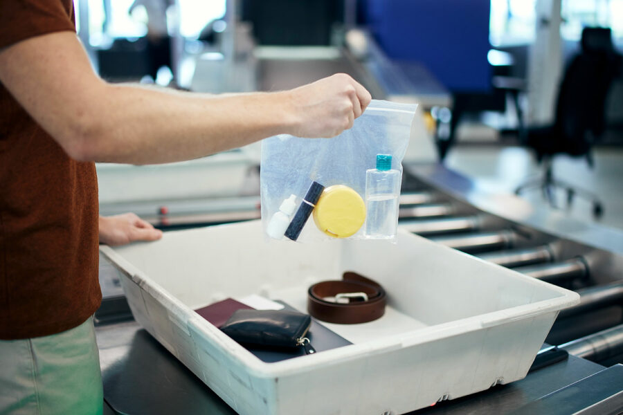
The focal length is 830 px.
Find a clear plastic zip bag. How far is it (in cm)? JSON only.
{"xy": [337, 178], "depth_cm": 118.7}
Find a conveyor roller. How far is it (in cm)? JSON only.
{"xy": [480, 241], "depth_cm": 198.1}
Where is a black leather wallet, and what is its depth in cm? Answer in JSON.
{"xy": [269, 328], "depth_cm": 114.6}
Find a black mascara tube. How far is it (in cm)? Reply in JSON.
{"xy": [304, 211], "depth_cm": 113.9}
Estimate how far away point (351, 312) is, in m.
1.355
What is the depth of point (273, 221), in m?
1.145
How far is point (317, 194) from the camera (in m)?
1.133
